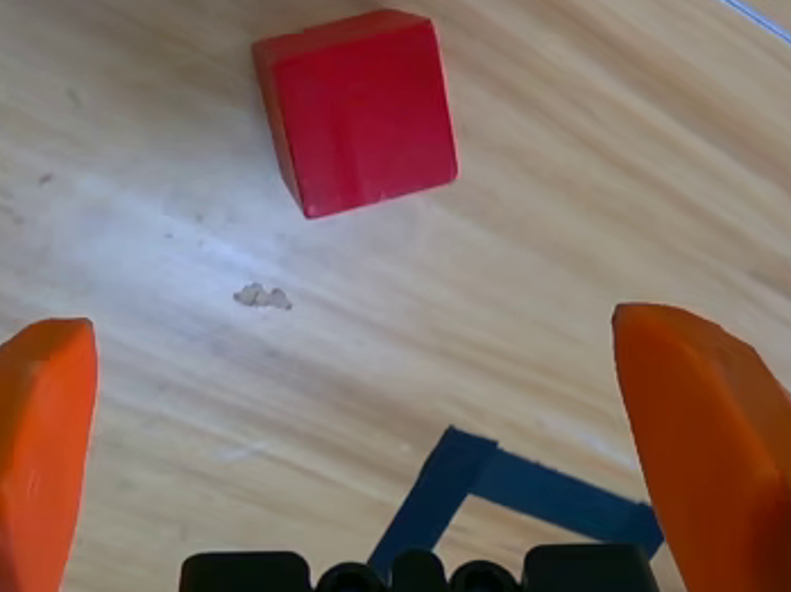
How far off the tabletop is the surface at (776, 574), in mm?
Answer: 174
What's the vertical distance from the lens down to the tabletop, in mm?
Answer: 249
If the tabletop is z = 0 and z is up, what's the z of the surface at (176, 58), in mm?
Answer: 0
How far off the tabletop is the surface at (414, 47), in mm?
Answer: 40
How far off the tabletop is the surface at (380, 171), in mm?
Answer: 40
